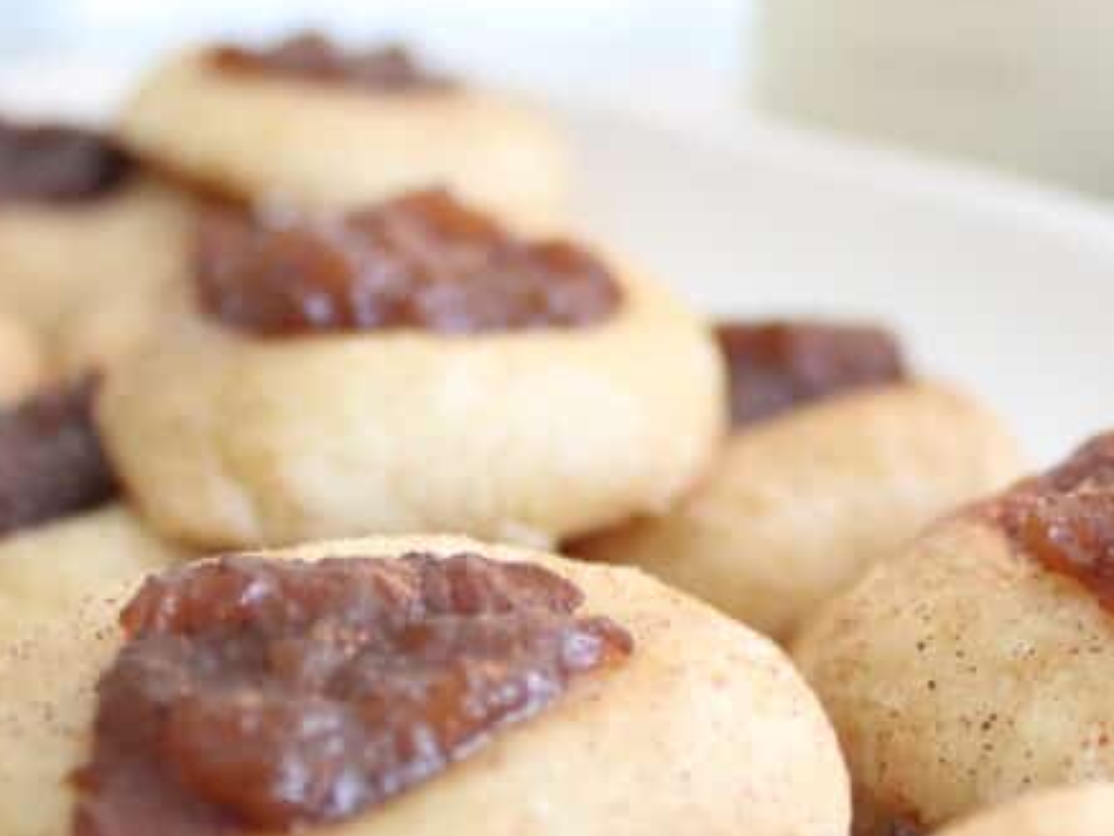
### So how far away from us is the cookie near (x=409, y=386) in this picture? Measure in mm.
351

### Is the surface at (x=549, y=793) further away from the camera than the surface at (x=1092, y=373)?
Nope.

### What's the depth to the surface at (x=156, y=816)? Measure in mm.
292

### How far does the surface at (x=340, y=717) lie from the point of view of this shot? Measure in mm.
294

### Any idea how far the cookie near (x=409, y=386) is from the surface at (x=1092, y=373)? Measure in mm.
82

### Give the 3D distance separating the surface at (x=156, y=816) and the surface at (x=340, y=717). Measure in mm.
15

